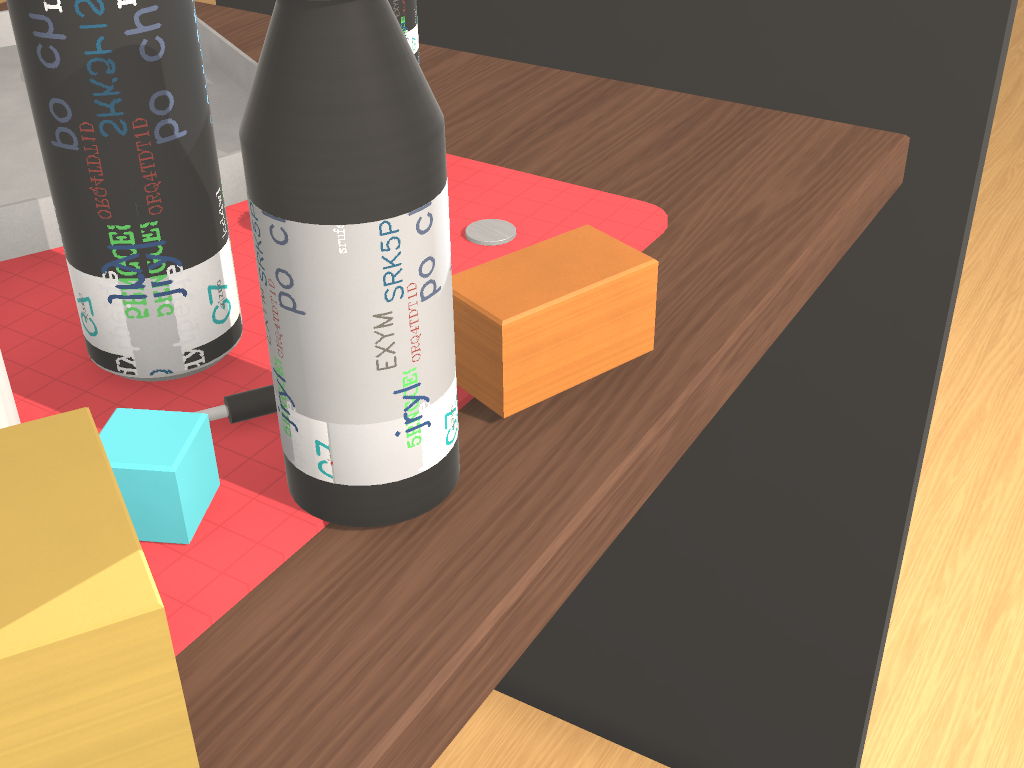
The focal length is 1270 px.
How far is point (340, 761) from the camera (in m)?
0.294
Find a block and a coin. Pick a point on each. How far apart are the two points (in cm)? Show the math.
Block: at (551, 317), depth ~ 39.6 cm
Coin: at (490, 232), depth ~ 51.1 cm
Offset across the image ~ 4.5 cm
Depth offset = 51.1 - 39.6 = 11.5 cm
Distance = sqrt(offset across the image**2 + depth offset**2) = sqrt(4.5**2 + 11.5**2) = 12.3 cm
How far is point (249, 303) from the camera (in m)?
0.469
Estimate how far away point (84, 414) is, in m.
0.302
